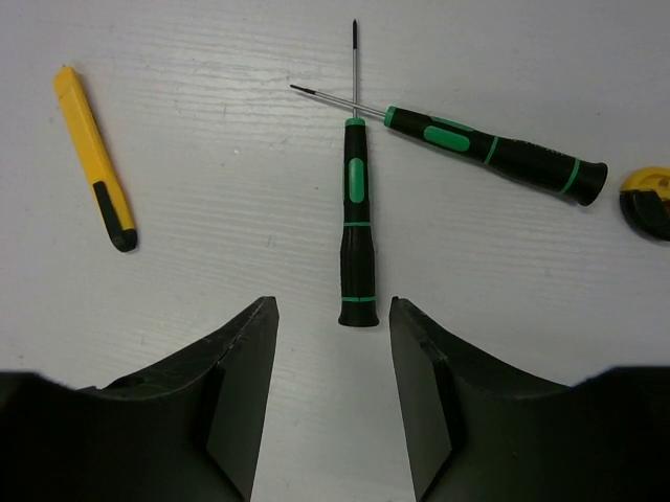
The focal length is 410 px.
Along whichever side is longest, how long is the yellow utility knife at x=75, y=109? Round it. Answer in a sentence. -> It comes to about 10 cm.
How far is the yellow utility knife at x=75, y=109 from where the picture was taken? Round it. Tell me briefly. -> Around 21 cm.
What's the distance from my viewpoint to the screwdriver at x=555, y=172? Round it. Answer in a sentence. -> It's 17 cm away.
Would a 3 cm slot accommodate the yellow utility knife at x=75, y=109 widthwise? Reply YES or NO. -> YES
